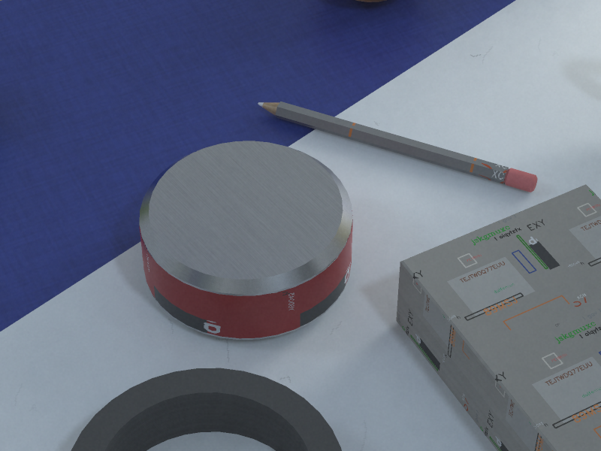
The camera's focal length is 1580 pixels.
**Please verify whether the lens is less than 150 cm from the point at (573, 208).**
yes

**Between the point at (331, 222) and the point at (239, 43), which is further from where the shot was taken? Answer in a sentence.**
Depth comparison of the point at (239, 43) and the point at (331, 222): the farther is the point at (239, 43).

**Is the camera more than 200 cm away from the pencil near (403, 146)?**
no

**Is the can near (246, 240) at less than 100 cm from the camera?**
yes

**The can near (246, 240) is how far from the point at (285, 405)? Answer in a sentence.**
The vector from the point at (285, 405) to the can near (246, 240) has a length of 7.4 cm.

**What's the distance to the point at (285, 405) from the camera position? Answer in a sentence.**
Seen from the camera, the point at (285, 405) lies at a depth of 57.3 cm.

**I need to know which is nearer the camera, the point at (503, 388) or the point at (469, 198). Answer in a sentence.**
Of the point at (503, 388) and the point at (469, 198), the camera is closer to the point at (503, 388).

